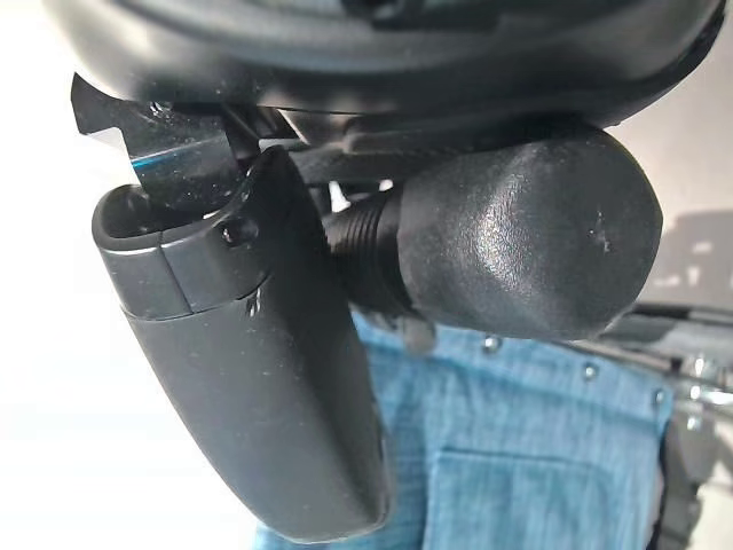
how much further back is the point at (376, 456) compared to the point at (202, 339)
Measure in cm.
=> 2.5 cm
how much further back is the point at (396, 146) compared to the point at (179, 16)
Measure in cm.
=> 2.4 cm
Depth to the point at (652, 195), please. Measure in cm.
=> 6.2 cm
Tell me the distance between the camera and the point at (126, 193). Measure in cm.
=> 6.6 cm
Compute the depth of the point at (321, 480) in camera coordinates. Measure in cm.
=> 7.7 cm
